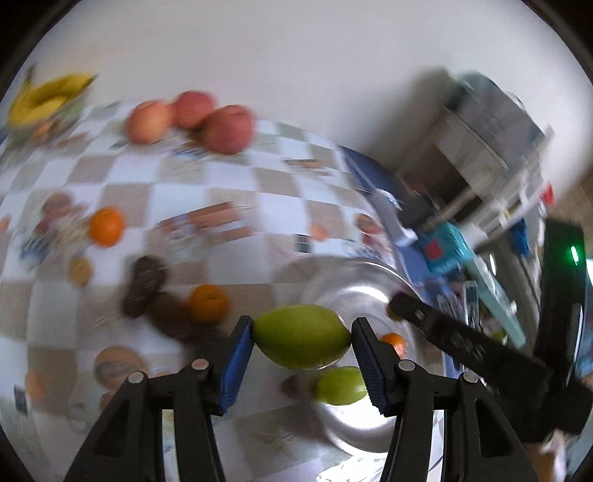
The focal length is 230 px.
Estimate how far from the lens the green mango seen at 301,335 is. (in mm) Looks like 108 mm.
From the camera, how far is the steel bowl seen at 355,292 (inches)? Maybe 11 in.
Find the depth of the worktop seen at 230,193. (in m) About 0.26 m.
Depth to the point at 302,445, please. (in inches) Looks like 6 in.
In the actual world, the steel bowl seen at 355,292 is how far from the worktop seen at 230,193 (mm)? It comes to 198 mm.
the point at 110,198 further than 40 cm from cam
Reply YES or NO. NO
